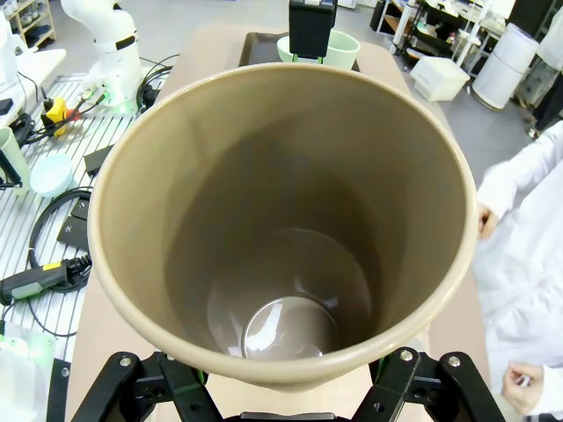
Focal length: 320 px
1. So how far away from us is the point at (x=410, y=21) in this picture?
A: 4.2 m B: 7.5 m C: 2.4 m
C: 2.4 m
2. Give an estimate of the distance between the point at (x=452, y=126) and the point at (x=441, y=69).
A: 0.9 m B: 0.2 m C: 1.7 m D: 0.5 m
D: 0.5 m
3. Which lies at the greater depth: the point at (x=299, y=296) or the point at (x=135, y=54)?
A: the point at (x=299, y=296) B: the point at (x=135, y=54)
B: the point at (x=135, y=54)
